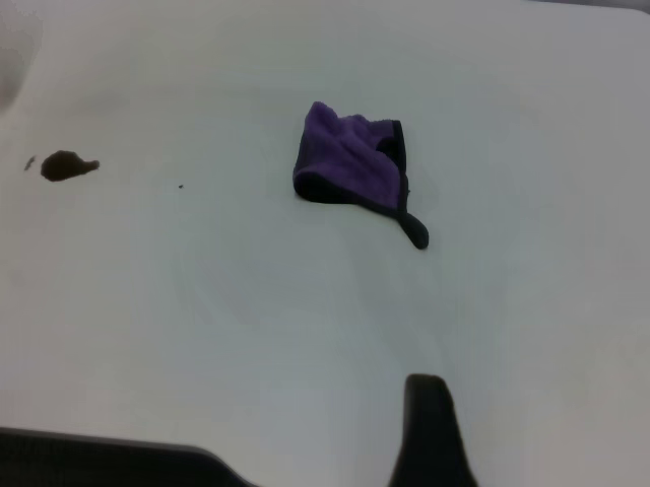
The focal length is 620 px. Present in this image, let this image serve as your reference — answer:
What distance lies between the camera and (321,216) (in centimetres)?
59.7

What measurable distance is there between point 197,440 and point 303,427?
8.0cm

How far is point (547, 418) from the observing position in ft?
1.578

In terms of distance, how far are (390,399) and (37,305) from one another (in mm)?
313

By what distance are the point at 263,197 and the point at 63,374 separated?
0.241 metres

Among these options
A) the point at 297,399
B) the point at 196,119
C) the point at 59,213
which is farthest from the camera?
the point at 196,119

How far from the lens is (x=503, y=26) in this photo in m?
0.770

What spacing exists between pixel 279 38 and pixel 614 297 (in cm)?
47.9

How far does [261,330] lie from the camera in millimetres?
525

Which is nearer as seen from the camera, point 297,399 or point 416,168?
point 297,399

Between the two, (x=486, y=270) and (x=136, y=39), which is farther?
(x=136, y=39)

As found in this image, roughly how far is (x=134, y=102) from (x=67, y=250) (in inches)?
7.95

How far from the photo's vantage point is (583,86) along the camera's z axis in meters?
0.706

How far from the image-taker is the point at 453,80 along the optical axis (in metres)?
0.713

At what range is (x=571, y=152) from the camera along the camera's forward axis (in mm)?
646

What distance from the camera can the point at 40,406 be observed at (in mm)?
487

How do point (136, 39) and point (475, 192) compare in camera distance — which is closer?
point (475, 192)

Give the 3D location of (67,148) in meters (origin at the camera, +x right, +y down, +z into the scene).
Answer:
(-0.262, -0.105, 0.649)

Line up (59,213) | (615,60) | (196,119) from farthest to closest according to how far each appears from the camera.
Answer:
(615,60), (196,119), (59,213)

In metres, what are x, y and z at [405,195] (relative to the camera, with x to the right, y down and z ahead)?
(0.085, -0.053, 0.611)

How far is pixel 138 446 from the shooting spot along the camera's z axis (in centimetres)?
46.7

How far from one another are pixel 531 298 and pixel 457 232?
0.298ft

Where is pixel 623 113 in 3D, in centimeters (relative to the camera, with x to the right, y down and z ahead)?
(33.1, -14.8, 68.1)
